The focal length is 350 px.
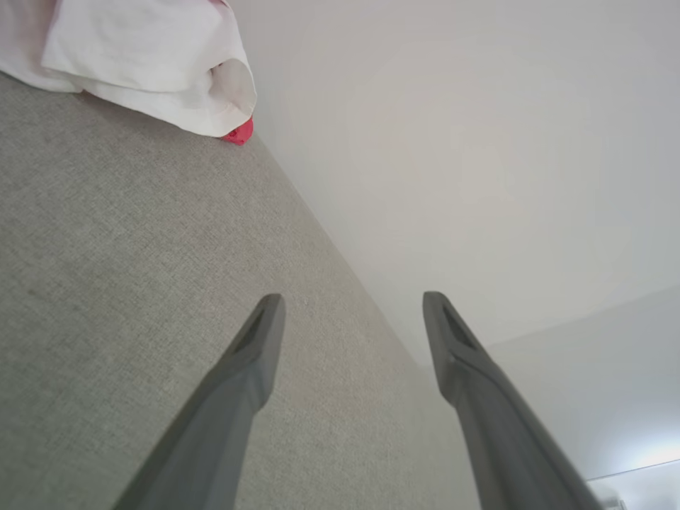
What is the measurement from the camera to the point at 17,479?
0.393ft

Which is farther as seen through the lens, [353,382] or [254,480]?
[353,382]

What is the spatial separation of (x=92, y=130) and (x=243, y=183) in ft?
0.373

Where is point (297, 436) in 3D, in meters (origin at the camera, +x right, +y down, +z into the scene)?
(-0.027, 0.115, 0.222)

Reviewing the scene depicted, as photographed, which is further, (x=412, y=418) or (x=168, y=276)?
(x=412, y=418)

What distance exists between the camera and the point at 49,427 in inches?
5.18

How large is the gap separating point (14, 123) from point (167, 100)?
2.74 inches

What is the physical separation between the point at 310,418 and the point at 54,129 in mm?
221

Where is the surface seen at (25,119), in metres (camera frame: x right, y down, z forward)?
(-0.148, -0.064, 0.161)

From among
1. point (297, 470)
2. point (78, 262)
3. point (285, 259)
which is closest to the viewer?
point (78, 262)

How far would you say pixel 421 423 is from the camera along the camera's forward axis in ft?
1.227

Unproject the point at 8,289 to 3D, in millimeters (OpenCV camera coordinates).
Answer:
(-128, 13, 135)

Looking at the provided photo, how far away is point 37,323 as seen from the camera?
139 mm

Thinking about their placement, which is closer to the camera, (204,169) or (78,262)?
(78,262)

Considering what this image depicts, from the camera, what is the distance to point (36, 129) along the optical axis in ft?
0.537

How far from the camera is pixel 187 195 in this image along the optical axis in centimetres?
22.8

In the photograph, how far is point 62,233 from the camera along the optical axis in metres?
0.159

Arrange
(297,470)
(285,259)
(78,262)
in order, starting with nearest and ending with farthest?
(78,262)
(297,470)
(285,259)

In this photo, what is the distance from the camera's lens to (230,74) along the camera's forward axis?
0.214 meters

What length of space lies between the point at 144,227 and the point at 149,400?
0.296ft

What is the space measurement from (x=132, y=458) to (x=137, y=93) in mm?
174

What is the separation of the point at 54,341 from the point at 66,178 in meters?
0.078

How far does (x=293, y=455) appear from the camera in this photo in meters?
0.215
